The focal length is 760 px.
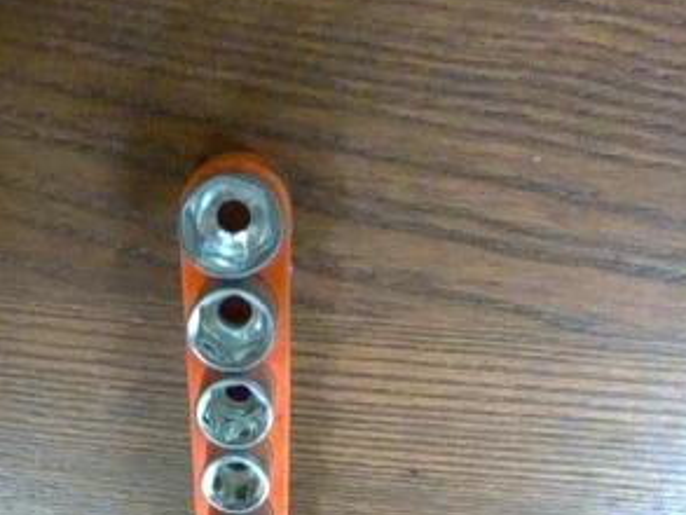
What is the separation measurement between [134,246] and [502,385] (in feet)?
0.233

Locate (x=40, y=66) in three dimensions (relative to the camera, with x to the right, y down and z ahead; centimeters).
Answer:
(-5.1, -3.2, 12.5)

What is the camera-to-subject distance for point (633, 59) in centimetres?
13.0

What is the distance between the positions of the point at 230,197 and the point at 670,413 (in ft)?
0.297

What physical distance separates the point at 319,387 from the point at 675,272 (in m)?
0.064

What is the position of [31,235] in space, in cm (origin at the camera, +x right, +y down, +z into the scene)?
(-5.6, -0.4, 13.1)

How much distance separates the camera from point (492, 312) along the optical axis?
139 mm

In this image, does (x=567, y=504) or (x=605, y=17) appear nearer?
(x=605, y=17)

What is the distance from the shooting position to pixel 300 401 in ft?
0.464

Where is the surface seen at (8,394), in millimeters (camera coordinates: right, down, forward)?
(-65, 26, 139)

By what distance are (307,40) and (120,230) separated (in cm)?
4.5

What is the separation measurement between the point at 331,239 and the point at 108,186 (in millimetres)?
40

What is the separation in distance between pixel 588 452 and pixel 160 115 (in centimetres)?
9.9

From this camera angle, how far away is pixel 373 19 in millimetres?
126

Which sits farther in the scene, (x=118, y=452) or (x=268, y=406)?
(x=118, y=452)

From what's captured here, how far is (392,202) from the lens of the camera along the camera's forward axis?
134 millimetres

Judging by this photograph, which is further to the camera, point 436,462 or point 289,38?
point 436,462

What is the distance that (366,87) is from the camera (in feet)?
0.423

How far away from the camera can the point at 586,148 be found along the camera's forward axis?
134mm

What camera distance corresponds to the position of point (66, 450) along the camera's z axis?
14.2 centimetres

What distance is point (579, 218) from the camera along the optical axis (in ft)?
0.447
